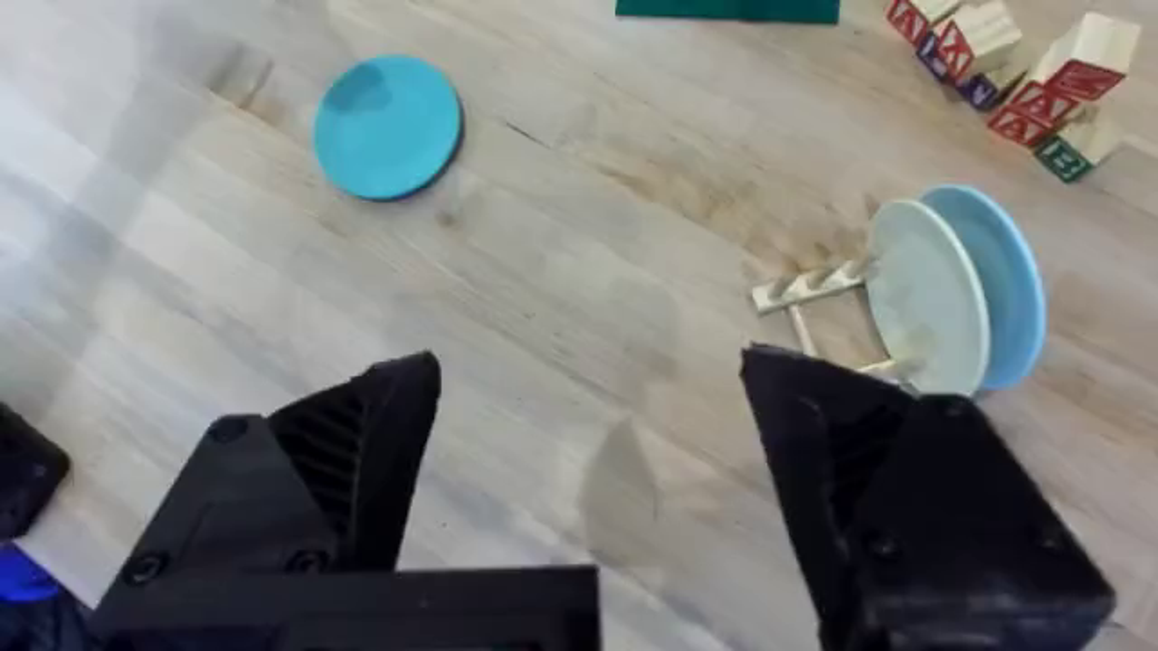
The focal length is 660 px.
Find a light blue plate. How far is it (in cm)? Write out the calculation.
Location: (983, 225)
Edge pixels: (963, 186), (1026, 375)
Apparent size = √((1026 - 963)² + (375 - 186)²) = 199 px
True size ≈ 9.9 cm
Depth = focal length · true size / apparent size = 660 · 9.9 / 199 = 32.8 cm
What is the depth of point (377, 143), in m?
0.497
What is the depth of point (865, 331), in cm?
42.8
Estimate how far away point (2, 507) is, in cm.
46.9
